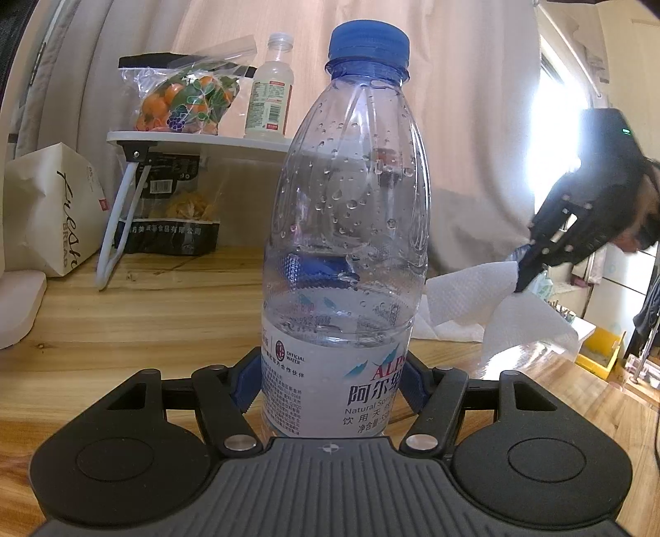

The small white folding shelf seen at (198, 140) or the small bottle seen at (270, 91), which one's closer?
the small white folding shelf

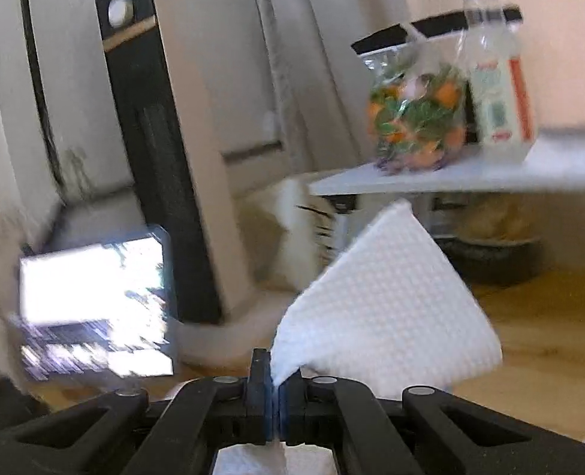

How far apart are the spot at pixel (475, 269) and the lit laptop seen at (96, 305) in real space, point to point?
0.532 m

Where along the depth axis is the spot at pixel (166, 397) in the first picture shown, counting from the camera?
0.079 m

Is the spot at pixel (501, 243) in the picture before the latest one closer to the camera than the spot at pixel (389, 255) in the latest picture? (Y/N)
N

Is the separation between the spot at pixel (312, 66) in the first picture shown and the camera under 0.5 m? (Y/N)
N

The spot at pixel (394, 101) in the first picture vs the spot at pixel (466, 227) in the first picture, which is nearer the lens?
the spot at pixel (394, 101) in the first picture

